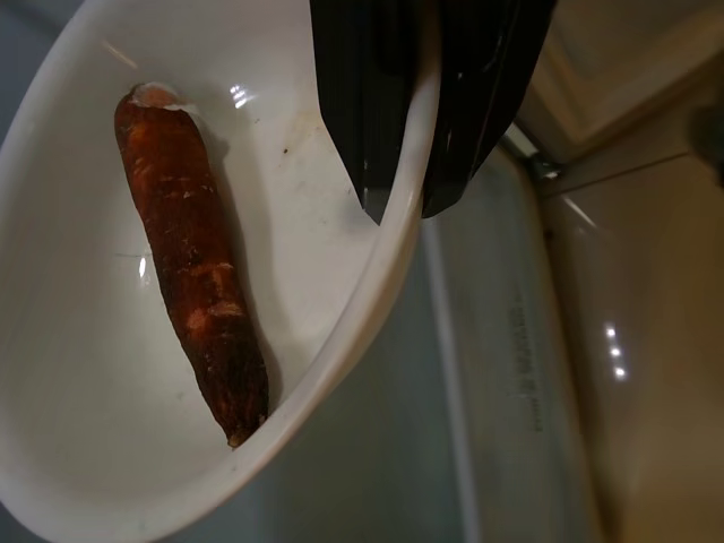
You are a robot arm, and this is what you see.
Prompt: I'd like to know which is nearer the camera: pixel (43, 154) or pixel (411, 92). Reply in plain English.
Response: Of pixel (43, 154) and pixel (411, 92), the lower depth value goes to pixel (411, 92).

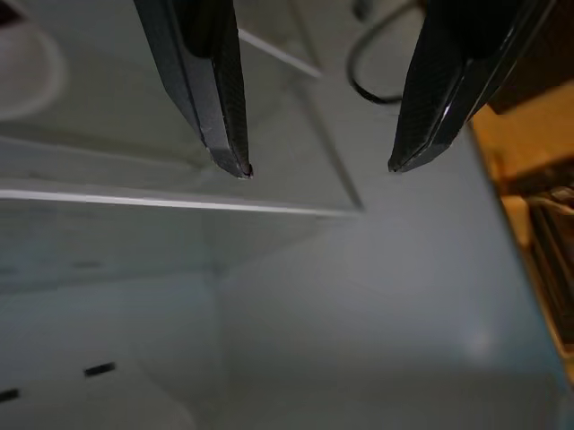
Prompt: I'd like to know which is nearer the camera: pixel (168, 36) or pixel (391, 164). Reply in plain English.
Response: Of pixel (168, 36) and pixel (391, 164), the lower depth value goes to pixel (168, 36).

